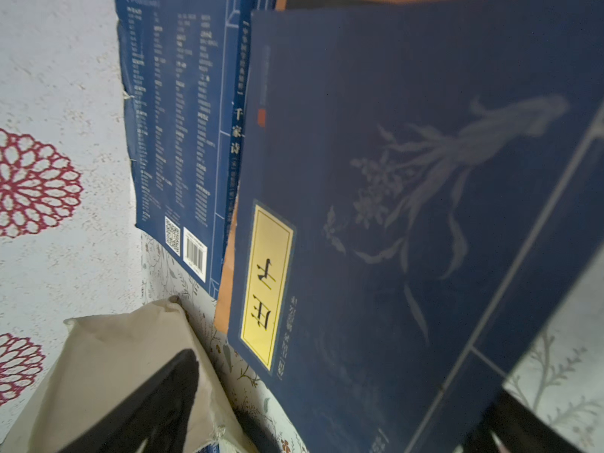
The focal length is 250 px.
The distance between the lens and point (590, 355) is 89mm.
The distance between the lens and point (413, 91) is 76mm.
The distance between the lens and point (431, 121) is 74mm.
